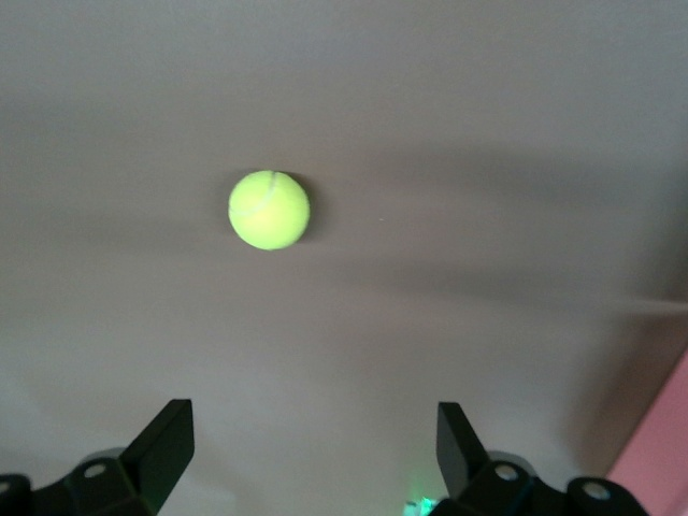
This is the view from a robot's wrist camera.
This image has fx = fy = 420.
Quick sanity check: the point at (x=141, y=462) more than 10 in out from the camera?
No
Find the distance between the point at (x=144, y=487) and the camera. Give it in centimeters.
11.4 cm
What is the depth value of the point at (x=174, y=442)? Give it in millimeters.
135 mm
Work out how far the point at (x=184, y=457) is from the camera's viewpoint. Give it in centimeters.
14.2 cm
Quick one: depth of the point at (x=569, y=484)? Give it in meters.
0.105 m
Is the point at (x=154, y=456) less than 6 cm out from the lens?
No
